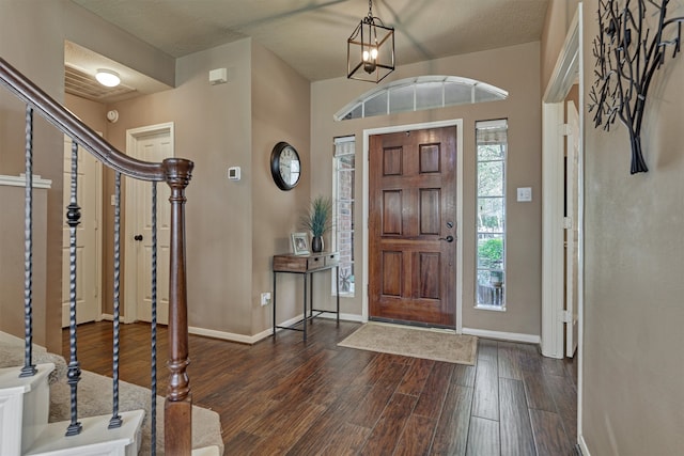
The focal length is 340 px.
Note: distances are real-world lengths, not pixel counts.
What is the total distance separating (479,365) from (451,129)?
2.22 meters

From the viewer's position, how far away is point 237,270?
10.5 ft

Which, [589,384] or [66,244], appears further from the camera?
[66,244]

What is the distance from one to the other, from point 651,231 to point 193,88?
3.72 m

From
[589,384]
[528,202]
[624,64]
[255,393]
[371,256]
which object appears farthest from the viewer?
[371,256]

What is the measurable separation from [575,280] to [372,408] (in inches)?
83.1

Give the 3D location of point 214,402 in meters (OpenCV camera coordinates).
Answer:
(-0.78, 1.07, 2.10)

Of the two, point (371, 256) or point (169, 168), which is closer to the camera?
point (169, 168)

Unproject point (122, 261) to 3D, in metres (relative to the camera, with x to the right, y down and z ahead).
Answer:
(-2.54, 0.38, 3.96)

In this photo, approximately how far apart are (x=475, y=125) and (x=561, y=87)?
3.05 ft

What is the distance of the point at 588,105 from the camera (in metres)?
1.63

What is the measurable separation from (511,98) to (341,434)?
3155 mm

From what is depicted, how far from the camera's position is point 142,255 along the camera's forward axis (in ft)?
12.6

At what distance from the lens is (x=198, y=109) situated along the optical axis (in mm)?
3434

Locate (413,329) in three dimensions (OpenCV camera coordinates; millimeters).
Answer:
(731, 1044, 3520)

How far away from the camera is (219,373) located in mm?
2518

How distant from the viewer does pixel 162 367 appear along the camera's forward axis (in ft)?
8.46

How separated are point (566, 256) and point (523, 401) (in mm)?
1304

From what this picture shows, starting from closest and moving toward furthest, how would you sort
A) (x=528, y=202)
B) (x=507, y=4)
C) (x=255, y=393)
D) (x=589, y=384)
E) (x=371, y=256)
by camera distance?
1. (x=589, y=384)
2. (x=255, y=393)
3. (x=507, y=4)
4. (x=528, y=202)
5. (x=371, y=256)

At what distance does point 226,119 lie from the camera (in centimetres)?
328

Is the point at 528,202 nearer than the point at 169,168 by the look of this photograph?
No

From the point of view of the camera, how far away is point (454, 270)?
11.3 ft

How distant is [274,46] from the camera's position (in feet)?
10.8
